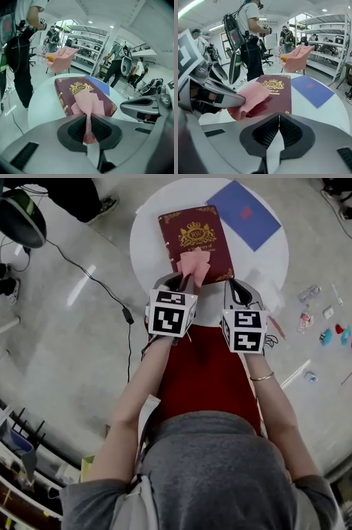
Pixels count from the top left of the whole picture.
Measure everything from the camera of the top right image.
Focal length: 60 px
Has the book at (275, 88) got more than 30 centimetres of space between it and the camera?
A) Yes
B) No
B
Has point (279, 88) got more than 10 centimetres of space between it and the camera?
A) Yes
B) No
A
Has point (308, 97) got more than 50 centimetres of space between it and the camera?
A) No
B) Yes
A
